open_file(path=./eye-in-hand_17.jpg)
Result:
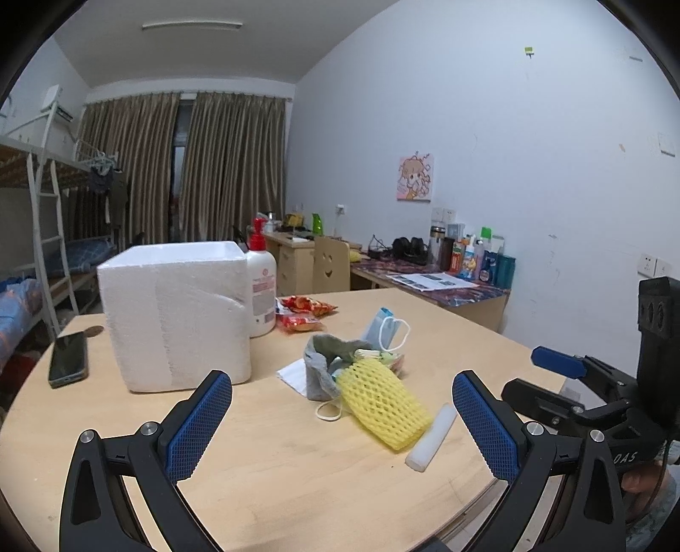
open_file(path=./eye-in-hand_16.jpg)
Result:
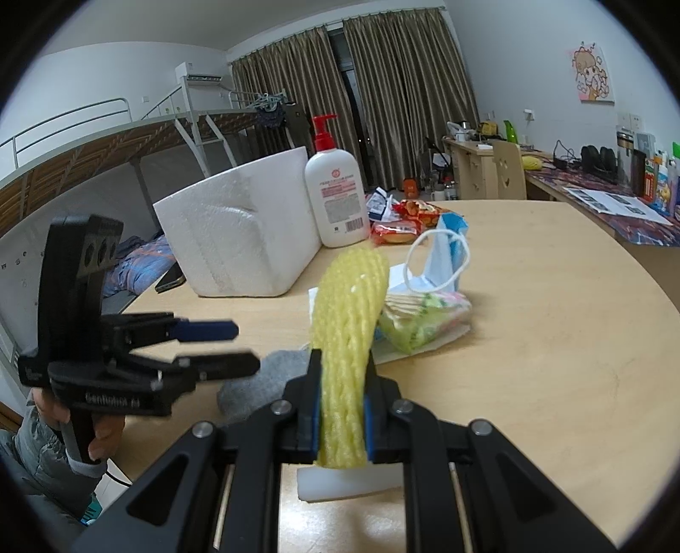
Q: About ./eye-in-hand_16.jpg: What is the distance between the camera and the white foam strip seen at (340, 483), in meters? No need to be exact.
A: The white foam strip seen at (340, 483) lies at roughly 0.11 m from the camera.
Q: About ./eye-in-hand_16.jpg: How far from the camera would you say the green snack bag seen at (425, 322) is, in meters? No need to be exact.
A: The picture puts the green snack bag seen at (425, 322) at a depth of 0.18 m.
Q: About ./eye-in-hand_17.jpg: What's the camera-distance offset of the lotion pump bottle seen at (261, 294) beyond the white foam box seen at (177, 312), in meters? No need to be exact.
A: Along the viewing axis, the lotion pump bottle seen at (261, 294) lies beyond the white foam box seen at (177, 312) by 0.18 m.
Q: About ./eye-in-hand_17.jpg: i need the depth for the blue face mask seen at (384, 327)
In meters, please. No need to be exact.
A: The depth of the blue face mask seen at (384, 327) is 0.35 m.
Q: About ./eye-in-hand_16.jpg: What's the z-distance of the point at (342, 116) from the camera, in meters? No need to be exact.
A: The estimated depth of the point at (342, 116) from the camera is 3.01 m.
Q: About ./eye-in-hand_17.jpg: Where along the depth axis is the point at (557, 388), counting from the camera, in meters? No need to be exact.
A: The point at (557, 388) appears at a camera distance of 0.31 m.
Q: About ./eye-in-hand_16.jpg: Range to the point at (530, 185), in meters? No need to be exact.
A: From the lens, the point at (530, 185) is about 0.65 m away.
